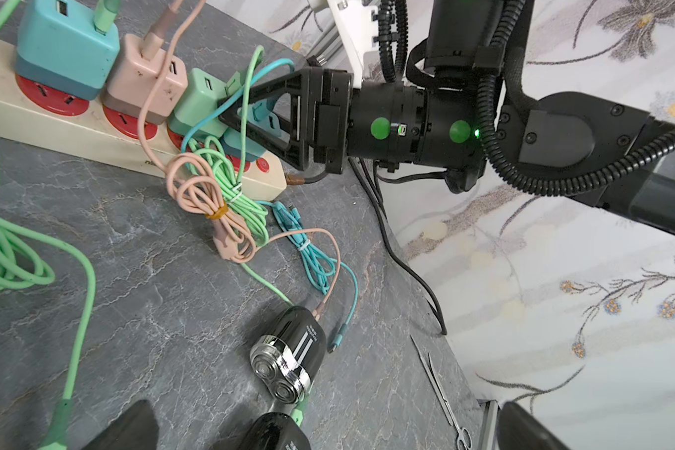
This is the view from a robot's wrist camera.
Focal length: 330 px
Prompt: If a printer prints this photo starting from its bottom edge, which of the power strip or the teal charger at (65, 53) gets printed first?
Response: The power strip.

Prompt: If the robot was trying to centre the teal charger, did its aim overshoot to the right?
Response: Yes.

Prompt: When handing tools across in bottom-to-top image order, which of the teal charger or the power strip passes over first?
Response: The power strip.

